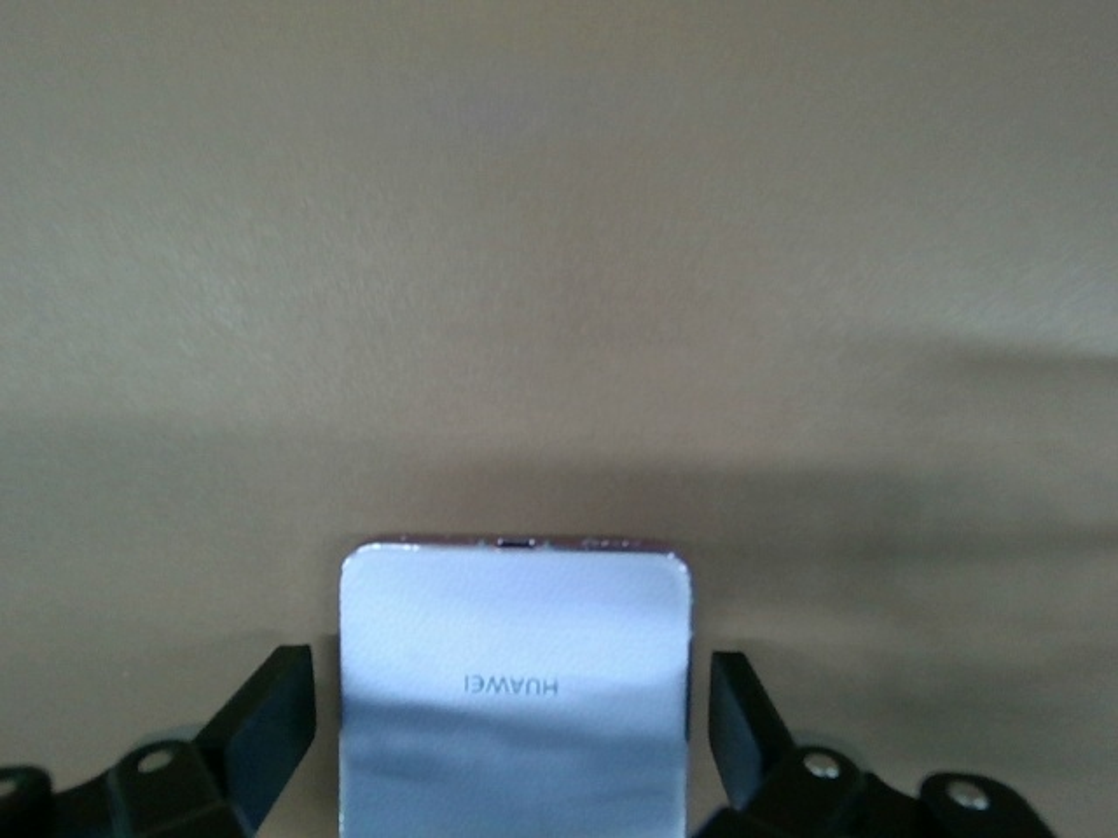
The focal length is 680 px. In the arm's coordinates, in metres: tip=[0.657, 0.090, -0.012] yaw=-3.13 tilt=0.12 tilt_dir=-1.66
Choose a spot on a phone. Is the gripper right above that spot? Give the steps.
Phone: at (510, 603)
Where the gripper would land: (518, 667)
Error right in the picture ~ 0.000 m
Error up in the picture ~ 0.023 m
Picture right, in the arm's axes = (cos(yaw), sin(yaw)) = (cos(-3.13), sin(-3.13)) = (-1.000, -0.012)
Picture up, in the arm's axes = (-sin(yaw), cos(yaw)) = (0.012, -1.000)
Move = error right * picture right + error up * picture up = 0.000 * (-1.000, -0.012) + 0.023 * (0.012, -1.000) = (0.000, -0.023) m
New position = tip + move = (0.657, 0.090) + (0.000, -0.023) = (0.657, 0.067) m
Length of the move = sqrt(0.000**2 + (-0.023)**2) = 0.023 m
Lined up (within 0.02 m)? 0.023 >= 0.02, so no
